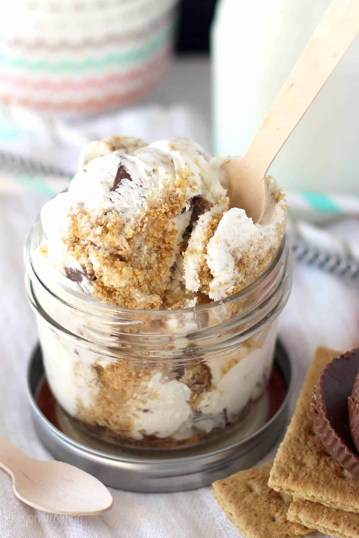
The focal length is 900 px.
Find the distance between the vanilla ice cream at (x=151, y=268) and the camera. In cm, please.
25.2
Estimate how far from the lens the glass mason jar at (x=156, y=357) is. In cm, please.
25.1
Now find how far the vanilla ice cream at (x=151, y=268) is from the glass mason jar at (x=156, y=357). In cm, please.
2.5
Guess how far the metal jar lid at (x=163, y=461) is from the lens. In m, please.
0.268
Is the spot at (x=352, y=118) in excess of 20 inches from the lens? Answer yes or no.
no
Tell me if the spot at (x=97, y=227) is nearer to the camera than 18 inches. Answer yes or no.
yes
